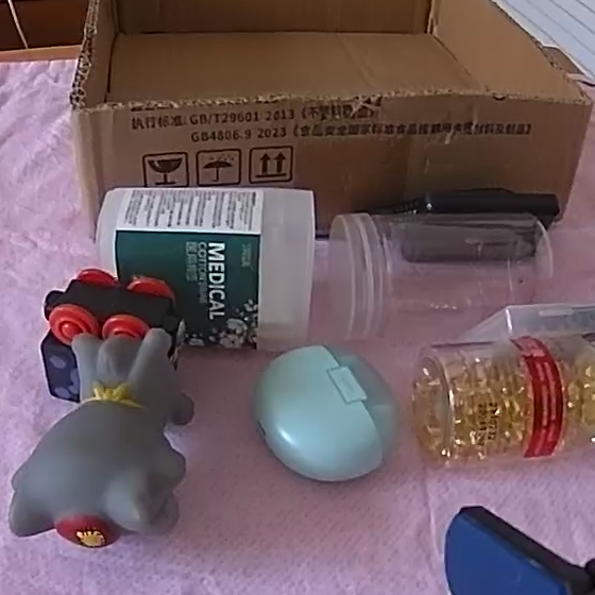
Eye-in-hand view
> For someone facing the lens head-on, which arm, right or left, would have to reach across their body to touch the gray toy animal at (100, 476)?
Left
> Is the pill bottle at (236, 251) the wrong answer to 'which is more to the left in this image, the pill bottle at (236, 251) or the gray toy animal at (100, 476)?'
Yes
